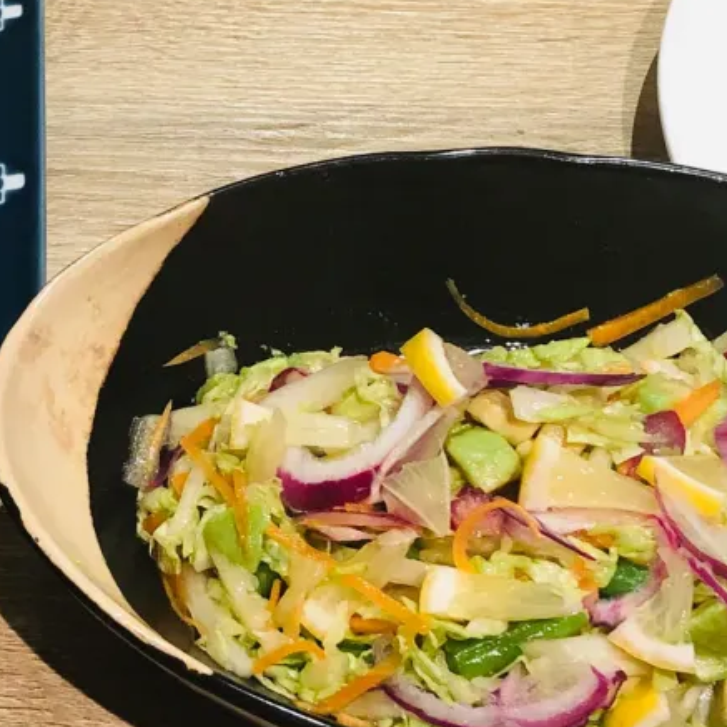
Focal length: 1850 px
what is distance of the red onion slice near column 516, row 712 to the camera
405 mm

